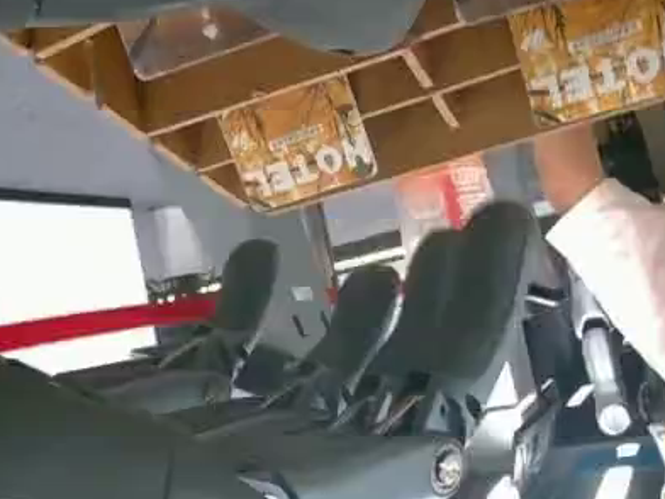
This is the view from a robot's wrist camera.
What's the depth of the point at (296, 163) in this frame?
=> 28 cm
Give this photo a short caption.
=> Dark chairs and a divided wooden frame
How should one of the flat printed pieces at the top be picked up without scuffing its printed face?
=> Grip it gently by the edges
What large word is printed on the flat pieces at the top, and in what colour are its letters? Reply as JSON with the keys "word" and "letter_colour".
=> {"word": "HOTEL", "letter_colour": "white"}
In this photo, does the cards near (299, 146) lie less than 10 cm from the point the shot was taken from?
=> No
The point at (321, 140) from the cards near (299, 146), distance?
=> 1 cm
